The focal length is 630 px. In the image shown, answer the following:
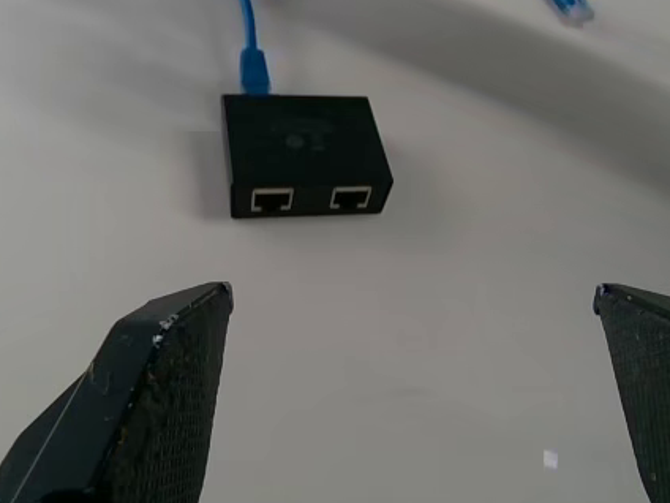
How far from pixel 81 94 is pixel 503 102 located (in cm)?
17.7

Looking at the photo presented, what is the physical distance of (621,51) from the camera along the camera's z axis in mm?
329

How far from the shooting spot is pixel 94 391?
0.219 ft

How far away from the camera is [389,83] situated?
27.2 centimetres

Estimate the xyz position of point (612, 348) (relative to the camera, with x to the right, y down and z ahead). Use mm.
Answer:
(46, 16, 101)

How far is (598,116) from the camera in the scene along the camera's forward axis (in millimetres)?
293

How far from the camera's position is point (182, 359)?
0.08 meters

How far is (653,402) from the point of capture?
8.4cm

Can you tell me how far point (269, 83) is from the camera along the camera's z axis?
0.25 m

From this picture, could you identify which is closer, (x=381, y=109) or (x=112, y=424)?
(x=112, y=424)

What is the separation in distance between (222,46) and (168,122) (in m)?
0.05

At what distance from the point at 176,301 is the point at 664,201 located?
246mm

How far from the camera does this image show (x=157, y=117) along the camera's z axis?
237 mm

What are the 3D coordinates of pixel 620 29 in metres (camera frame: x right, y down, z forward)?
(0.158, -0.123, 0.340)

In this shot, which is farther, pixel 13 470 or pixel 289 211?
pixel 289 211

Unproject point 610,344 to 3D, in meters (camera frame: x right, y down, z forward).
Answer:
(0.046, 0.015, 0.102)

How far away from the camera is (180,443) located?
78 millimetres

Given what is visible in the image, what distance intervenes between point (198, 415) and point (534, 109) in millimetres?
244

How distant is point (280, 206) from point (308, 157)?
0.02m

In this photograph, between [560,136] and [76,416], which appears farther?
[560,136]

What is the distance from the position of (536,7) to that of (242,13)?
0.537ft
